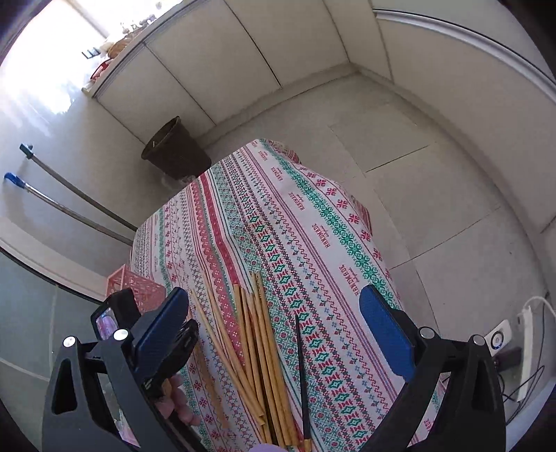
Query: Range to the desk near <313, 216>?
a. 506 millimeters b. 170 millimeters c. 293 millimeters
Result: c
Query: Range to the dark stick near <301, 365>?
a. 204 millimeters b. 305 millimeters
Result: a
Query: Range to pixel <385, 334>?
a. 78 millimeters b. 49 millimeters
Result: a
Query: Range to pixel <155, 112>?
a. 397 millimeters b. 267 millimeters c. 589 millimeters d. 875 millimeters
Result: d
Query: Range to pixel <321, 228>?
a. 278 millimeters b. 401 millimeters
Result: a
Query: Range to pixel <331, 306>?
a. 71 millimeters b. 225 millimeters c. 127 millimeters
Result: b
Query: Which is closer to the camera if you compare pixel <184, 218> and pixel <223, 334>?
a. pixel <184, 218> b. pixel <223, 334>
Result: b
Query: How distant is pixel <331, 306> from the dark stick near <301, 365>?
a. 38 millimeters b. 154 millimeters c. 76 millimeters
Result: c
